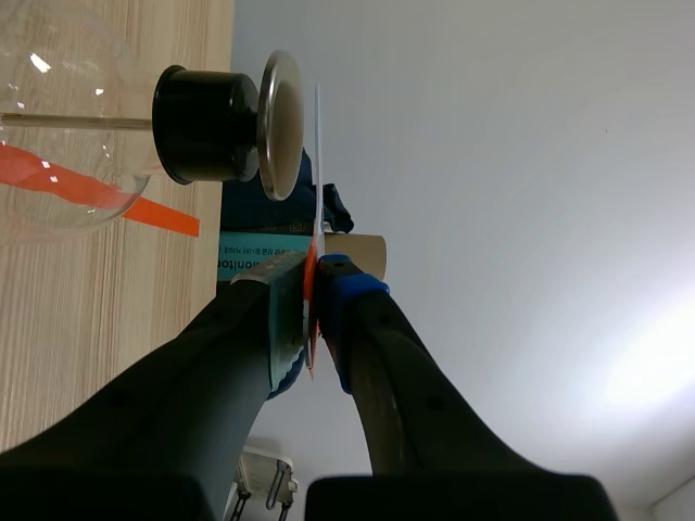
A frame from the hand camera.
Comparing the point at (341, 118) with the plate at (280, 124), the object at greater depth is the point at (341, 118).
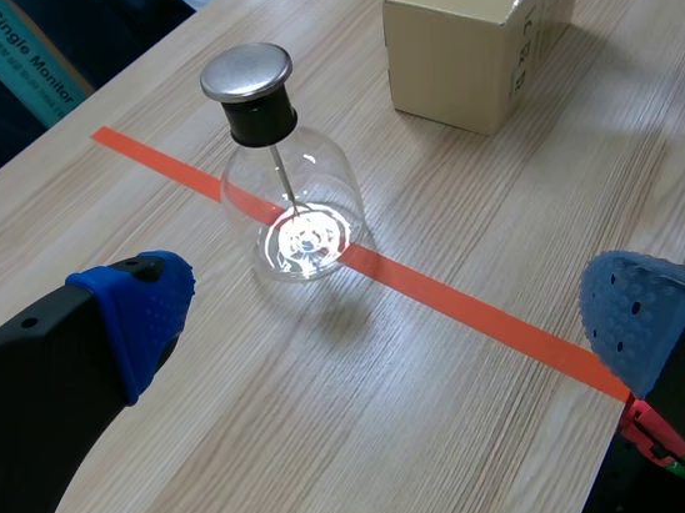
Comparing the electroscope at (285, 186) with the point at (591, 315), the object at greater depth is the electroscope at (285, 186).
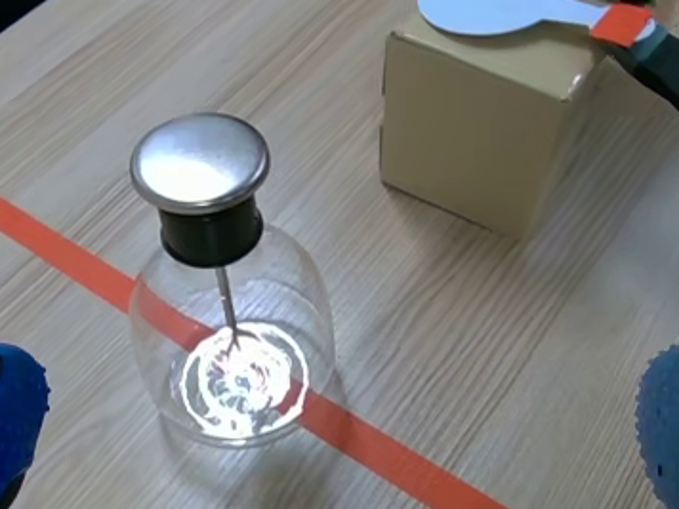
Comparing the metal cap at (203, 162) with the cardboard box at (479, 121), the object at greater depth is the cardboard box.
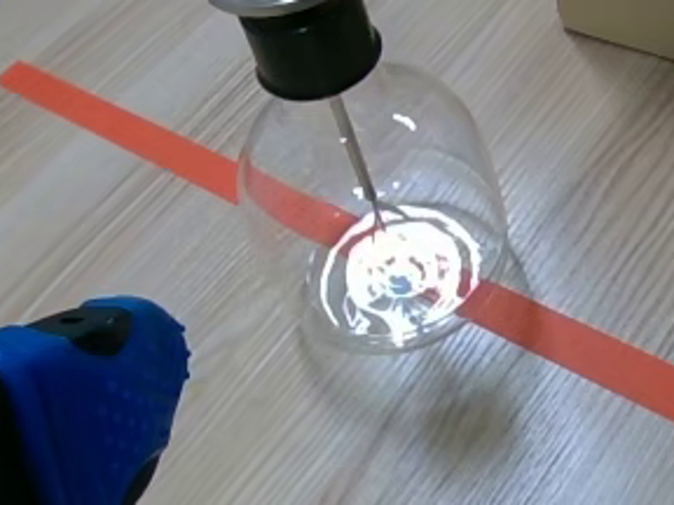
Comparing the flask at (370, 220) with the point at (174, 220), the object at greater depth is the point at (174, 220).
